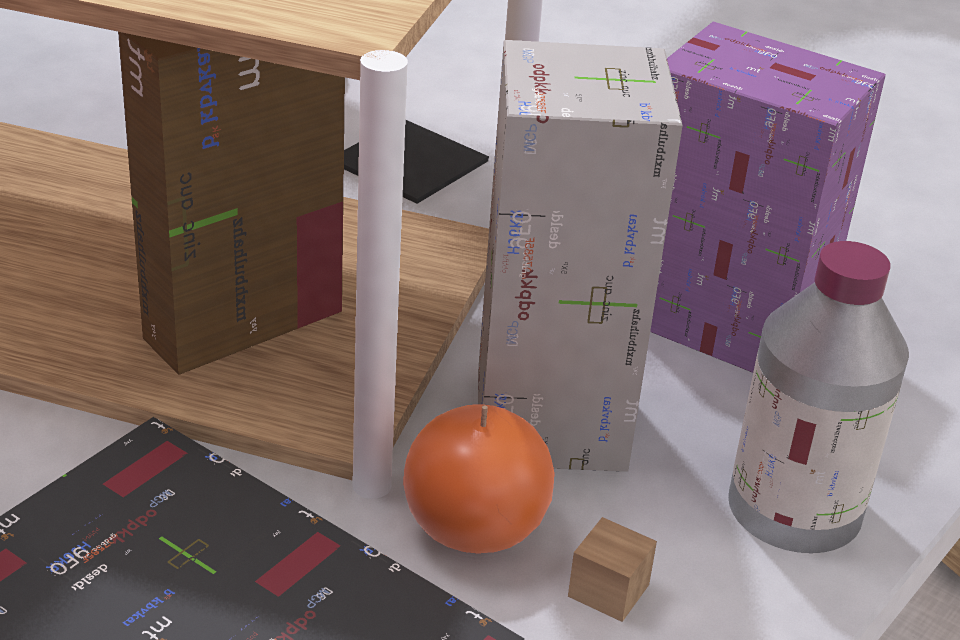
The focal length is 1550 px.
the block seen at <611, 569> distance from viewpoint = 67 cm
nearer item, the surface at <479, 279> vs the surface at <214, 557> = the surface at <214, 557>
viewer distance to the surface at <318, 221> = 79 cm
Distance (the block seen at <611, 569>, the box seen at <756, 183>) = 22 cm
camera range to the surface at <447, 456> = 68 cm
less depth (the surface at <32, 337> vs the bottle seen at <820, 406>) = the bottle seen at <820, 406>
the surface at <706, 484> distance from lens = 76 cm
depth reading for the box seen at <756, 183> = 77 cm
